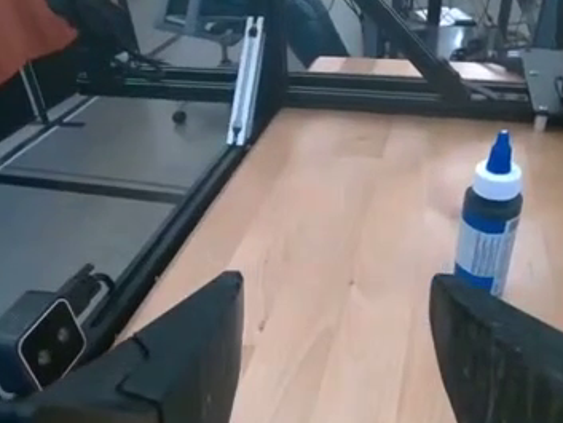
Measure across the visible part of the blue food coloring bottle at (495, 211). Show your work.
Real span ~ 3.4 cm
Endpoints: (463, 205), (519, 217)
Span in the image = sqrt((519 - 463)**2 + (217 - 205)**2) = 57 px
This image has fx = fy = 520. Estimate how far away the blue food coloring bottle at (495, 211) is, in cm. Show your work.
Depth = focal length * real span / span in the image = 520 * 3.4 / 57 = 31.0 cm
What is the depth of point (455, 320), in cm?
9.3
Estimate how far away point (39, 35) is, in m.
2.523
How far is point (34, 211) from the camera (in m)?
1.926
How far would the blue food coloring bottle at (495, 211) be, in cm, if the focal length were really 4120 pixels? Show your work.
Depth = focal length * real span / span in the image = 4120 * 3.4 / 57 = 245.8 cm
